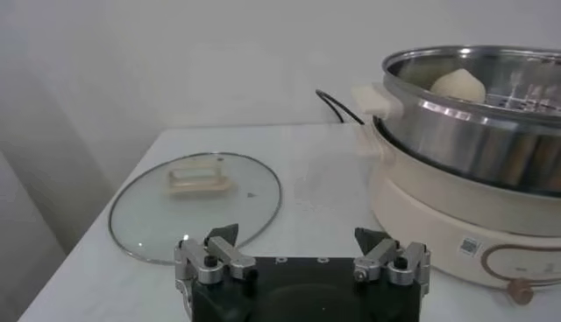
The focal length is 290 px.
Looking at this photo, what's the depth of point x=83, y=65?
[A] 1069 millimeters [B] 1759 millimeters [C] 650 millimeters [D] 395 millimeters
Answer: [C] 650 millimeters
Is point x=142, y=271 farther from the camera than point x=36, y=122?
[A] Yes [B] No
Answer: [B] No
Depth reading at point x=317, y=155?
[A] 1144 millimeters [B] 611 millimeters
Answer: [B] 611 millimeters
How far back from the lens is point x=342, y=113?
[A] 278 millimeters [B] 717 millimeters [C] 447 millimeters [D] 1151 millimeters
Answer: [B] 717 millimeters
Depth to point x=59, y=57, please.
[A] 348 millimeters [B] 103 millimeters [C] 190 millimeters [D] 639 millimeters
Answer: [D] 639 millimeters
